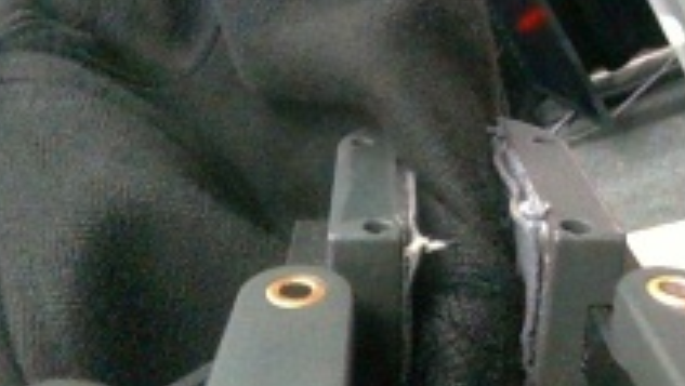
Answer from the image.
1. Tell me the distance between the camera and the point at (508, 248). Use centimetres. Round it. Number only.
9
2. please estimate depth for the point at (530, 27)
Use centimetres. Round it. Number only.
194
3. How far back from the lens is the point at (436, 348), in centimetres? Round it. Number only.
9
4. What's the z-distance of the point at (271, 14) from the camera, in centimetres? Round it. Number only.
12
5. Could you estimate how far the point at (498, 163) is from the camera, in centimetres? Round it. Number only.
10
